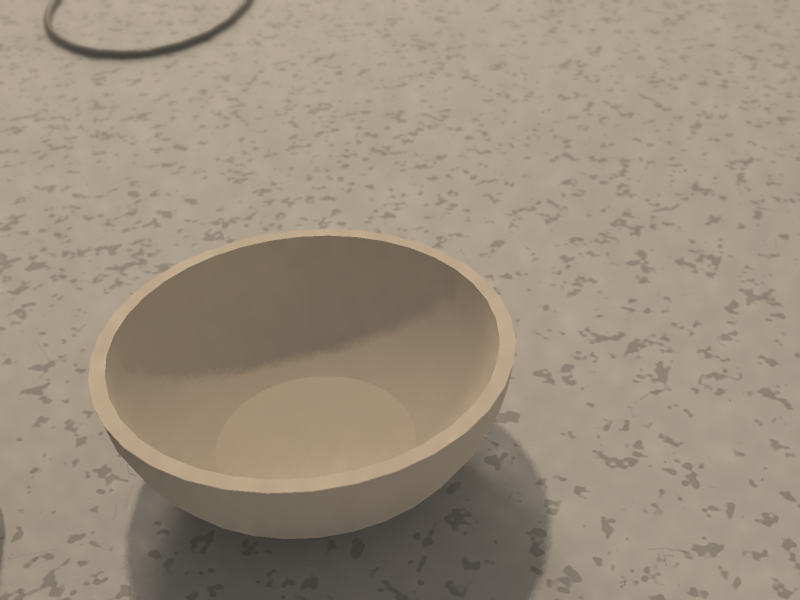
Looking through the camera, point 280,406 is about 20.7 cm away.
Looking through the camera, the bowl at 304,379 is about 21.5 cm away.
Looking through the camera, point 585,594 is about 16.9 cm away.
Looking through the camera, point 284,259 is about 21.5 cm away.
